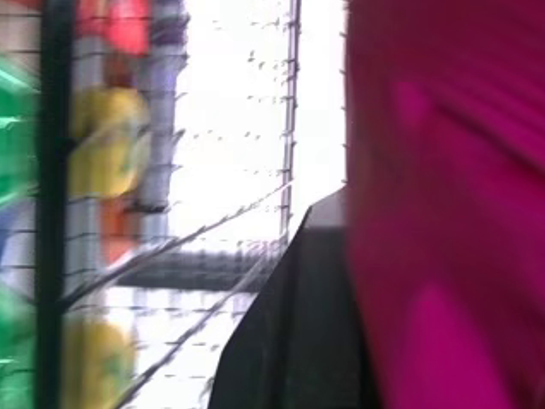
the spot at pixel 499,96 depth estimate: 2.2 inches.
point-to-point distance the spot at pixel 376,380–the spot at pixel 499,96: 1.1 inches.
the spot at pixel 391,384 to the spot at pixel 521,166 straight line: 0.9 inches.
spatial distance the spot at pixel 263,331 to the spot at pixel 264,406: 0.3 inches.
